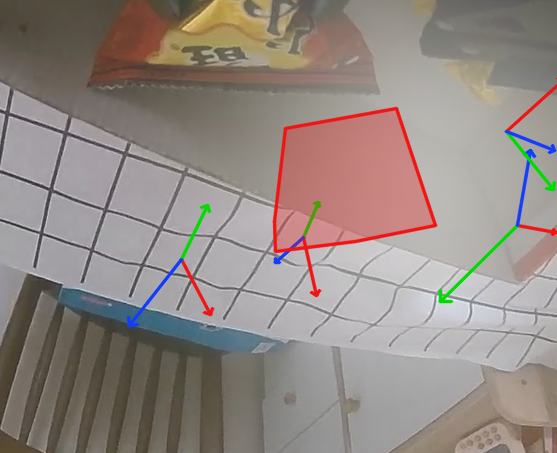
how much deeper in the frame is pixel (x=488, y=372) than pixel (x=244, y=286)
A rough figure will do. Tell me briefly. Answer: Roughly 11 cm farther from the camera.
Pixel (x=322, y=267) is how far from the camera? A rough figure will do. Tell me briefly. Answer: 39 cm, roughly.
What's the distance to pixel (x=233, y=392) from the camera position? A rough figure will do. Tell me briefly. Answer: It's roughly 107 cm from the lens.
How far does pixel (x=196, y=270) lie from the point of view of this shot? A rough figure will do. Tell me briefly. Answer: I'd estimate 39 cm.
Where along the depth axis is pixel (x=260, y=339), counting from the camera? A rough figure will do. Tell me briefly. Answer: Estimated at 97 cm.
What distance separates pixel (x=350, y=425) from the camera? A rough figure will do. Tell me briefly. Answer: 74 cm from the camera.
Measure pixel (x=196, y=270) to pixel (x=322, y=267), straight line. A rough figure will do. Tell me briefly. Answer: Approximately 9 cm.
